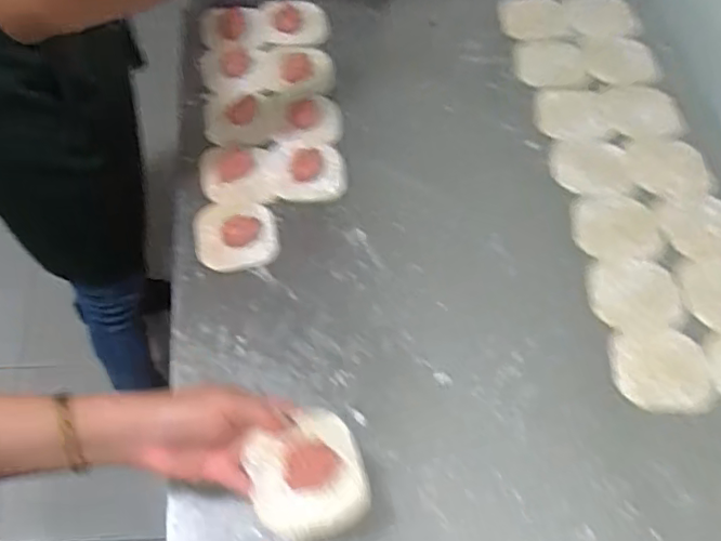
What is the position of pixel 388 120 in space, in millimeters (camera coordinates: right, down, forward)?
(25, -165, 758)

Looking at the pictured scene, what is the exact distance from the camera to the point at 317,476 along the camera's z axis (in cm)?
42.5

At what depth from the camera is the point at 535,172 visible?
0.736 meters

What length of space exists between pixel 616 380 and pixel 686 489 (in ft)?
0.338

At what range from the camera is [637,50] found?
2.834 ft

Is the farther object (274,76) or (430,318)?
(274,76)

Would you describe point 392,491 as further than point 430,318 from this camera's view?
No

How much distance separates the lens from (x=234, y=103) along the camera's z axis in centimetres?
76.4

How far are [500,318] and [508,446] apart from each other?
12.3 centimetres

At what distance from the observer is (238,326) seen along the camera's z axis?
0.597 m

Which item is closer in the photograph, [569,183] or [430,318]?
[430,318]

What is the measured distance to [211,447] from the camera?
1.405ft

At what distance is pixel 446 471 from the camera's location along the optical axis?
549 millimetres

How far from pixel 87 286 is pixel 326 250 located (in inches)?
19.19

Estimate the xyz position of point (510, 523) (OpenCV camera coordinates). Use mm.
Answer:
(118, 204, 531)

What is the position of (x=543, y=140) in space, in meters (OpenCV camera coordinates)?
(0.191, -0.138, 0.769)

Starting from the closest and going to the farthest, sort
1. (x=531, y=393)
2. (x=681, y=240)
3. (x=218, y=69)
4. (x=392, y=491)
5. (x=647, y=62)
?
(x=392, y=491), (x=531, y=393), (x=681, y=240), (x=218, y=69), (x=647, y=62)

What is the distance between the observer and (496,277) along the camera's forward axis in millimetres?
659

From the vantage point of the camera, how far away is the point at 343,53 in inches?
32.30

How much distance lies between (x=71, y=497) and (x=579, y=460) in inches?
44.60

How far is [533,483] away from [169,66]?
2.205 feet

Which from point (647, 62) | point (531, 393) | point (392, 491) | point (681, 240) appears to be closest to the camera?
point (392, 491)

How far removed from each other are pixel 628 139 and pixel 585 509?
16.52 inches
